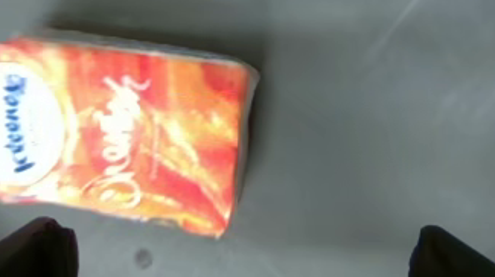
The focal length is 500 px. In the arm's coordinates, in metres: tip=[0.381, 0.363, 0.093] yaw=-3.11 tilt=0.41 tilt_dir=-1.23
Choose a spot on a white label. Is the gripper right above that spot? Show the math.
White label: pixel (29, 124)
Where the gripper would land: (264, 160)
Error right in the image ≈ -0.067 m
Error up in the image ≈ 0.015 m
Image right, in the arm's axes = (cos(yaw), sin(yaw)) = (cos(-3.11), sin(-3.11)) = (-1.000, -0.032)
Image up, in the arm's axes = (-sin(yaw), cos(yaw)) = (0.032, -1.000)
Move = error right × image right + error up × image up = -0.067 × (-1.000, -0.032) + 0.015 × (0.032, -1.000) = (0.067, -0.013) m
Goal = tip + move = (0.381, 0.363) + (0.067, -0.013) = (0.448, 0.350) m
Length of the move = √(0.067² + (-0.013)²) = 0.068 m
Lined up (within 0.02 m)? 0.068 ≥ 0.02, so no
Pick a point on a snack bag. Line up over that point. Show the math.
Snack bag: pixel (121, 111)
Where the gripper would land: (264, 160)
Error right in the image ≈ -0.038 m
Error up in the image ≈ 0.019 m
Image right, in the arm's axes = (cos(yaw), sin(yaw)) = (cos(-3.11), sin(-3.11)) = (-1.000, -0.032)
Image up, in the arm's axes = (-sin(yaw), cos(yaw)) = (0.032, -1.000)
Move = error right × image right + error up × image up = -0.038 × (-1.000, -0.032) + 0.019 × (0.032, -1.000) = (0.039, -0.018) m
Goal = tip + move = (0.381, 0.363) + (0.039, -0.018) = (0.420, 0.345) m
Length of the move = √(0.039² + (-0.018)²) = 0.043 m
Lined up to begin with (within 0.02 m)? 0.043 ≥ 0.02, so no
